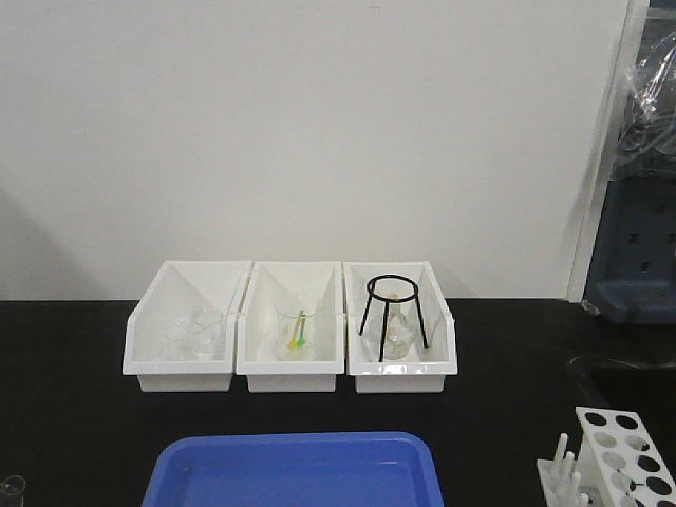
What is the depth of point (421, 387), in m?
0.772
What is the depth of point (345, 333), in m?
0.754
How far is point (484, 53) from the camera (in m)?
0.847
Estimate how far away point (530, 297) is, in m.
1.032
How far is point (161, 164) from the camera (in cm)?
91.4
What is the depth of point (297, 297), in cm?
93.8
